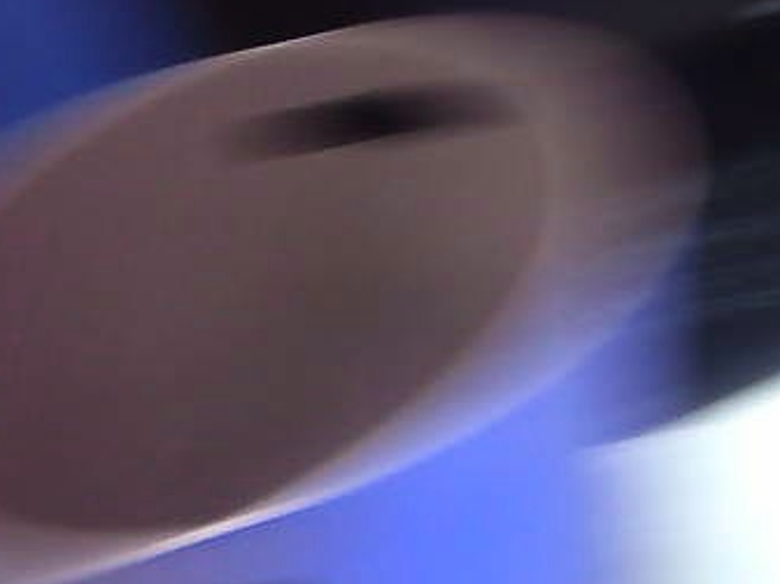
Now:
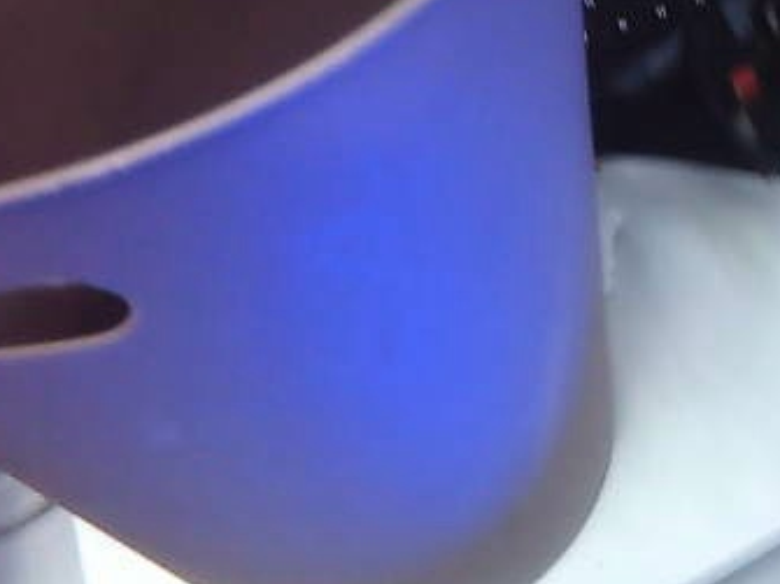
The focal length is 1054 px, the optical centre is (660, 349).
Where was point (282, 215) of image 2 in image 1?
[475, 504]
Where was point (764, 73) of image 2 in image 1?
moved
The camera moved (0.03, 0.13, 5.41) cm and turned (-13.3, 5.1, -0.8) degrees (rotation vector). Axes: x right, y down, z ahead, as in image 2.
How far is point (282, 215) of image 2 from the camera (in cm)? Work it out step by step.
Same point in image 1: (475, 504)
Lens distortion: small
Without the rotation = (475, 504) rotated by (13.3, -5.1, 0.8) degrees = (377, 255)
Parallax in x = 377 - 282 = 95 px
Pixels from centre = 377 - 660 = -283 px
Depth = (focal length * move right - pixels from centre * move ahead) / parallax = (1054 * 0.03 - (-283) * 5.41) / 95 = (31.62 - (-1531.03)) / 95 = 1562.65 / 95 = 16.4 cm
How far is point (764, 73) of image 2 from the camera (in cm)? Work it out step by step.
Same point in image 1: it moved, so can't triangulate
Depth by eye: about 35.0 cm
